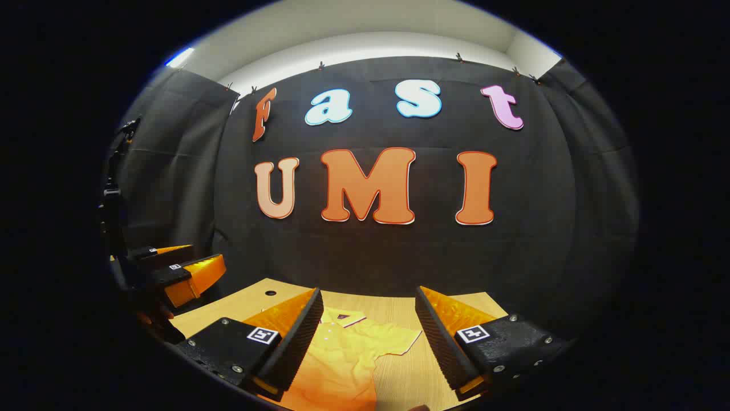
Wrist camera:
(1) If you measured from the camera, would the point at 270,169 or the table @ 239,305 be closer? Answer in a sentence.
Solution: From the camera's viewpoint, the closer of the point at 270,169 and the table @ 239,305 is the table @ 239,305.
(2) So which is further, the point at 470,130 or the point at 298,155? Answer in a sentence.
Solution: In terms of distance to the camera, between the point at 470,130 and the point at 298,155 the larger belongs to the point at 298,155.
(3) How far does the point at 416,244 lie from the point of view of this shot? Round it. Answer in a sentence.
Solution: Along the camera's viewing axis, the point at 416,244 is 63 cm out.
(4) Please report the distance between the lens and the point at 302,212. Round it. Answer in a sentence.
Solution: Relative to the camera, the point at 302,212 sits at a depth of 72 cm.
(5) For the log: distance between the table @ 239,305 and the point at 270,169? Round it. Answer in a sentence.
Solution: The distance separating the table @ 239,305 and the point at 270,169 is roughly 67 cm.
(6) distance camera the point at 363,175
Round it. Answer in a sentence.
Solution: The range from the camera to the point at 363,175 is 64 cm.
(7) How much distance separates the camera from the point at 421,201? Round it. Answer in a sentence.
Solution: Relative to the camera, the point at 421,201 sits at a depth of 61 cm.
